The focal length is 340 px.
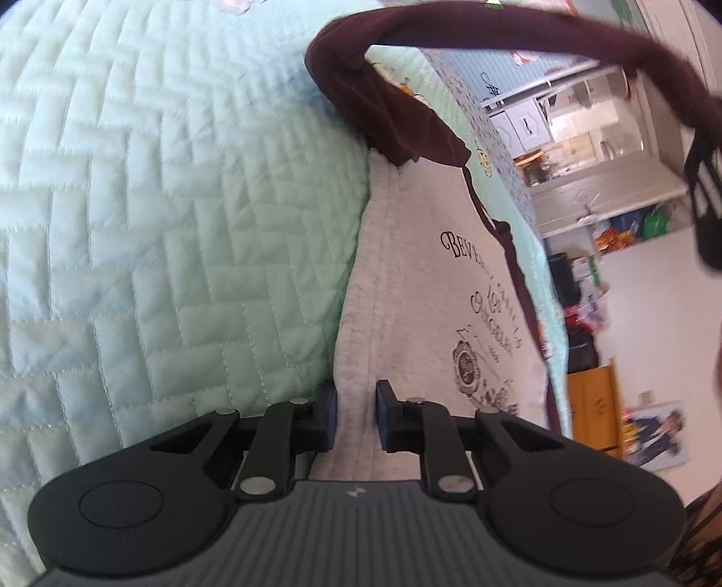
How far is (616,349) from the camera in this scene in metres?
1.66

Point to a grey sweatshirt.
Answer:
(419,289)

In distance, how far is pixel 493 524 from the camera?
0.05 m

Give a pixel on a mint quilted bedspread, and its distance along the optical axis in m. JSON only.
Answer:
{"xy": [158, 225], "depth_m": 0.115}

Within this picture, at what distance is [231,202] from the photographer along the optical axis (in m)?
0.15

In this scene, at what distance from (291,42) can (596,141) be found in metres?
5.07

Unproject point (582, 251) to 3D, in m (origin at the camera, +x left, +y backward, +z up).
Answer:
(-1.811, -2.209, 0.432)

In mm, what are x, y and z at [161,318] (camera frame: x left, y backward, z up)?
(71, -108, -5)

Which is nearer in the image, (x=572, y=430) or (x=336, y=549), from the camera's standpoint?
(x=336, y=549)

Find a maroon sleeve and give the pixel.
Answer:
[518, 32]

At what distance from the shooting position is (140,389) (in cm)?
9.5

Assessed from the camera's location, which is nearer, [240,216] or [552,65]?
[240,216]

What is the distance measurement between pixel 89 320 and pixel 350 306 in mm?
133

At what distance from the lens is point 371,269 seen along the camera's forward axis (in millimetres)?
212

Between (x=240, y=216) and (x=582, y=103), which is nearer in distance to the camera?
(x=240, y=216)

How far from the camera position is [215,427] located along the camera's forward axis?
81 millimetres

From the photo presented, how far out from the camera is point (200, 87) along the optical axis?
0.480ft

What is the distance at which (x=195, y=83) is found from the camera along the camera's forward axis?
0.470 feet

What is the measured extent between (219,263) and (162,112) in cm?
8.5

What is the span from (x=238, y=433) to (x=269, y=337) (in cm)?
6.3
